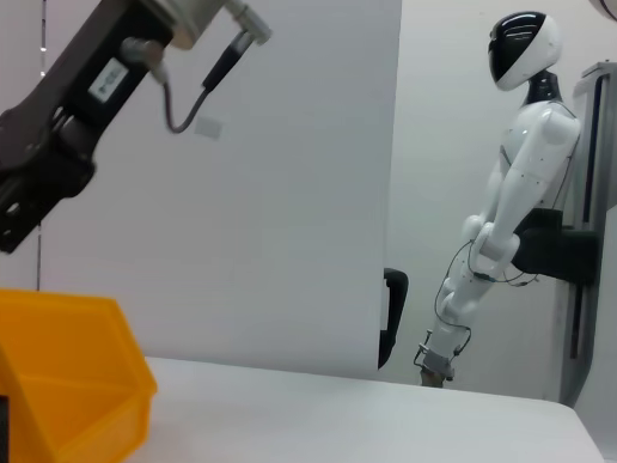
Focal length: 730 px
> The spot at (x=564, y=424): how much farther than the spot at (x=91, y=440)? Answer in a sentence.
I'd say 26.1 centimetres.
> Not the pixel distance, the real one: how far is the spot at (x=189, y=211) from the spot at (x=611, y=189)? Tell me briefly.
Looks like 137.1 centimetres.
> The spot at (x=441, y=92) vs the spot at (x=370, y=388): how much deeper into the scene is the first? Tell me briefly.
Approximately 173.2 centimetres.
